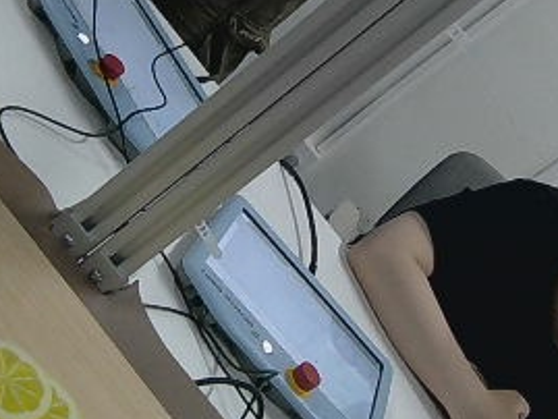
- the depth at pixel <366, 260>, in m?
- ~1.344 m
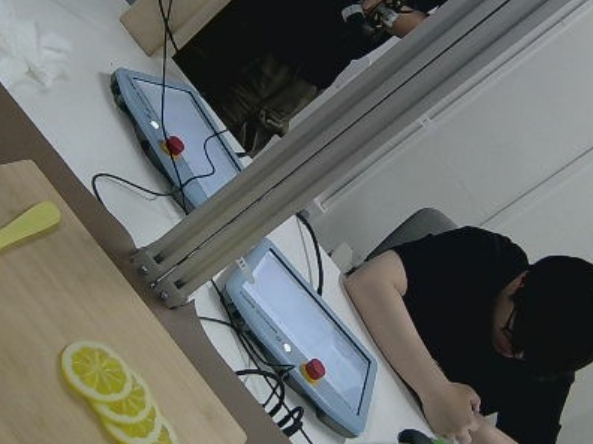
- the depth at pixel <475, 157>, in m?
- ~2.479 m
